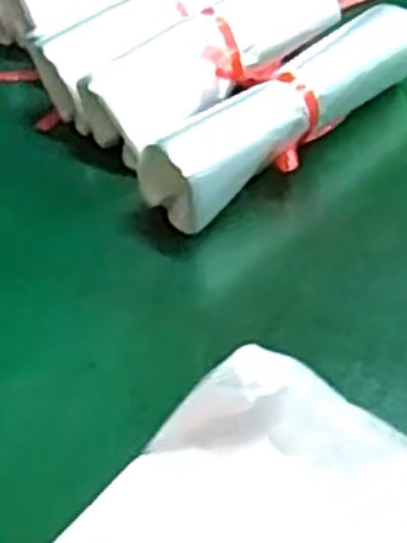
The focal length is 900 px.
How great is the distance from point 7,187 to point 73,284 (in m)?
0.097

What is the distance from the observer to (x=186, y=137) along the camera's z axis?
1.651 ft

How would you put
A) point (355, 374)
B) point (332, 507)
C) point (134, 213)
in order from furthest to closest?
1. point (134, 213)
2. point (355, 374)
3. point (332, 507)

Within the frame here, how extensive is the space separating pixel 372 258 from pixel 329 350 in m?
0.068

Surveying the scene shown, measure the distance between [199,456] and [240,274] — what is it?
125 mm

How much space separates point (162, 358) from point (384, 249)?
0.463ft

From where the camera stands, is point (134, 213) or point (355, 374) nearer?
point (355, 374)

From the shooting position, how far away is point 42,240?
54.2 cm

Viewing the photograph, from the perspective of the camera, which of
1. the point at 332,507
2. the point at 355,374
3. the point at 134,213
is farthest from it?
the point at 134,213

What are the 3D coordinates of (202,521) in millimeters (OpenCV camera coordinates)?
(0, 110, 414)

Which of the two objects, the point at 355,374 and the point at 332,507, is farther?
the point at 355,374

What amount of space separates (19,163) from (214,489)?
0.268 meters

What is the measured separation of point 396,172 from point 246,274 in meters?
0.120

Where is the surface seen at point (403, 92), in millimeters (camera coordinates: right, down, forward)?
(135, -121, 595)

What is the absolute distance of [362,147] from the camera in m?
0.571

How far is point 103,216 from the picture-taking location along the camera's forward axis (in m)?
0.543

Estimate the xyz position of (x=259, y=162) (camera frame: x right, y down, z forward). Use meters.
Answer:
(0.033, -0.064, 0.525)

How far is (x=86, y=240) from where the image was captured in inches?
21.08

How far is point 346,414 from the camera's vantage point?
0.404 metres

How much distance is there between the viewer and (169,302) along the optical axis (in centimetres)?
50.0

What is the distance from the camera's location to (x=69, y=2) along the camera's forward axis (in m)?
0.632

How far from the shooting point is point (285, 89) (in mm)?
524

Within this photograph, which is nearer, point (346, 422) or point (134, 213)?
point (346, 422)
